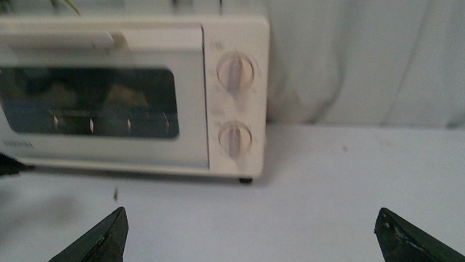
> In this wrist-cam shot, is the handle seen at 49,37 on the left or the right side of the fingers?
left
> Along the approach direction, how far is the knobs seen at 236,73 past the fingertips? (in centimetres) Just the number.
21.8
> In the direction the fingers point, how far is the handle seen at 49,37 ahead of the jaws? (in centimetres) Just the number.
24.0
